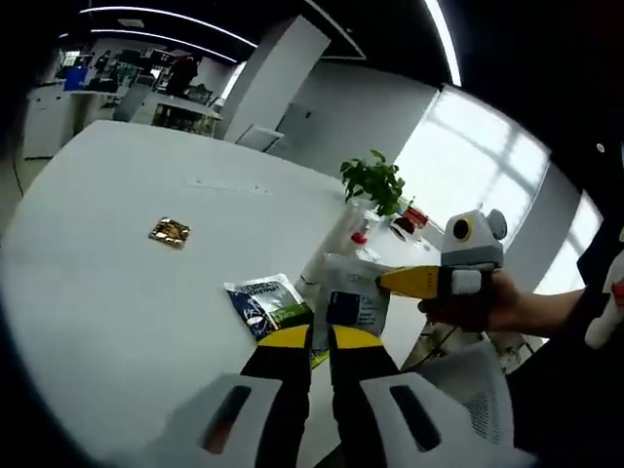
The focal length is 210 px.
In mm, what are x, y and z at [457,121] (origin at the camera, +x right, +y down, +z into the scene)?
(1789, -1416, 1871)

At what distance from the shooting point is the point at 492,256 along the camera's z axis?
160 millimetres

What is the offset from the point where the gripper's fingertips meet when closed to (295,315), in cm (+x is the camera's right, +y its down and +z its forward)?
(-2.9, 7.2, 16.5)

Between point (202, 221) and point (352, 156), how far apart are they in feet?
8.806

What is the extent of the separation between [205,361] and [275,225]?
1.208ft

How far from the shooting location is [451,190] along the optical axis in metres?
2.017

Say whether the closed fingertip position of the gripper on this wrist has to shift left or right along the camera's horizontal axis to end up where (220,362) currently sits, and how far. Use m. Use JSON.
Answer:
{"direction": "left", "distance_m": 0.102}

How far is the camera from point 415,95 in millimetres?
2127

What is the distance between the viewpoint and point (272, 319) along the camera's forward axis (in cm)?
26.1

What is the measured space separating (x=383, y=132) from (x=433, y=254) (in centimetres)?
187.6

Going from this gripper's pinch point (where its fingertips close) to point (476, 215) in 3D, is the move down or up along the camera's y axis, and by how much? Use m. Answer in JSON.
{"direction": "up", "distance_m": 0.070}

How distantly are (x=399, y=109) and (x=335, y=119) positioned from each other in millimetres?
992

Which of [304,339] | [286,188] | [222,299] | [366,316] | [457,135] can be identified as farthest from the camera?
[457,135]

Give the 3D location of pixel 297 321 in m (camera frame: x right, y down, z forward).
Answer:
(-0.028, 0.129, 0.281)

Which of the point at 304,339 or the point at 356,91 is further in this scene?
the point at 356,91

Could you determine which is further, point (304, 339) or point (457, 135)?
point (457, 135)

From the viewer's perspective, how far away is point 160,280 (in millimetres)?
207

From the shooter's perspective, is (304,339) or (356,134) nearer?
(304,339)

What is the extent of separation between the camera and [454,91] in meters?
1.803

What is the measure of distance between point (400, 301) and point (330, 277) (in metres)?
0.449

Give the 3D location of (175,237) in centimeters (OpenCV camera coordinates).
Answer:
(-23.2, 0.7, 27.9)

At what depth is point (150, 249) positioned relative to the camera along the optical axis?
231mm

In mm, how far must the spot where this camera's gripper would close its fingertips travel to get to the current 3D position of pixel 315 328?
15

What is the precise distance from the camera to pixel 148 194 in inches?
12.38

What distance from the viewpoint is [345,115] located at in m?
2.732

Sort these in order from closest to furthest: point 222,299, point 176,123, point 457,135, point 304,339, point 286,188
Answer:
1. point 304,339
2. point 222,299
3. point 286,188
4. point 457,135
5. point 176,123

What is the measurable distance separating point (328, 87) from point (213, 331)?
148.21 inches
